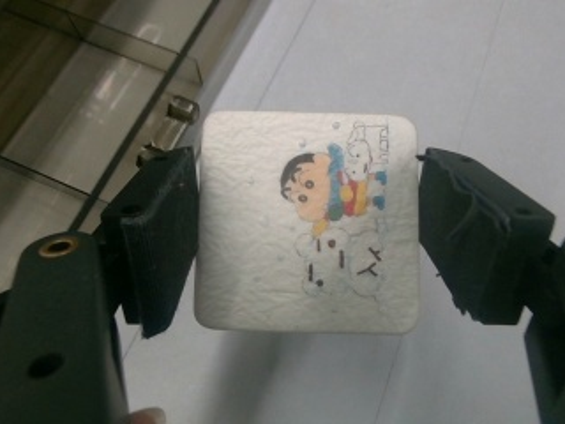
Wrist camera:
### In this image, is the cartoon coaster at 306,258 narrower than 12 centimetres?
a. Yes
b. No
a

